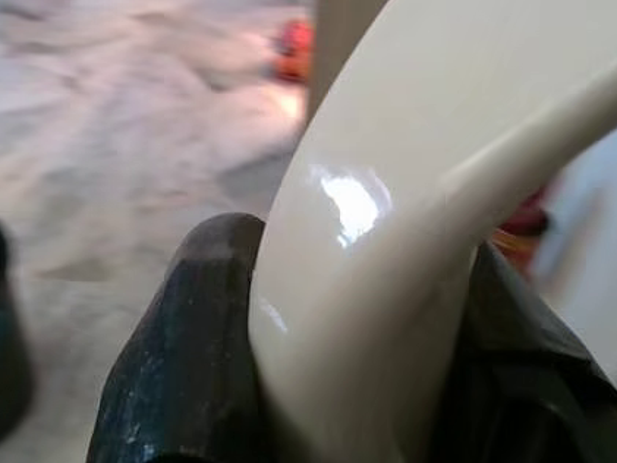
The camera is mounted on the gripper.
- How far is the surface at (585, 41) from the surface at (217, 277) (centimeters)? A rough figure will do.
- 5 centimeters
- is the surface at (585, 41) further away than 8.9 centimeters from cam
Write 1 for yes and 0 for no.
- 0
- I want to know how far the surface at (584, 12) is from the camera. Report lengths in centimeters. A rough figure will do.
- 7 centimeters
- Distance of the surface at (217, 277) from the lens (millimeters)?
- 64 millimeters
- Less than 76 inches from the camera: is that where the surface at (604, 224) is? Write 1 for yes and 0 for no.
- 1
